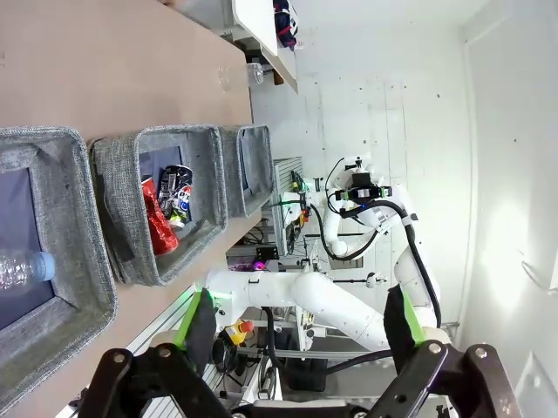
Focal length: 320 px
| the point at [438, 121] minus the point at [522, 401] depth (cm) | 145 |
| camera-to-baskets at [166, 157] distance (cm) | 56 |
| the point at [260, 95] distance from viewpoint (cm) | 356 |
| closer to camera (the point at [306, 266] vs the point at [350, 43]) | point at [306, 266] |
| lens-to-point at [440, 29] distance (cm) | 282 |
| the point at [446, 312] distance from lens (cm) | 364 |
